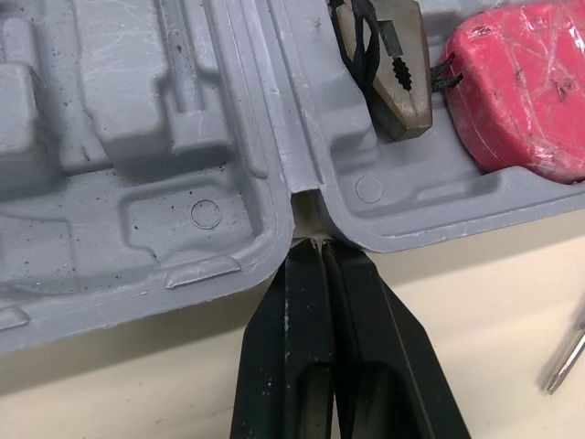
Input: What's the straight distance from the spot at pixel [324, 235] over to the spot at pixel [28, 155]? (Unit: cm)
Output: around 7.1 cm
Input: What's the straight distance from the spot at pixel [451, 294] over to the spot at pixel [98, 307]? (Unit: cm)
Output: around 9.5 cm
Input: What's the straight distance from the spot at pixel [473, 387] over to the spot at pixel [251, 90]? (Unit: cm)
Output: around 10.6 cm
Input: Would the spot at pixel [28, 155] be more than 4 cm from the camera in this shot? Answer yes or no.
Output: yes
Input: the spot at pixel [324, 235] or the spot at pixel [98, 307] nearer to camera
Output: the spot at pixel [98, 307]
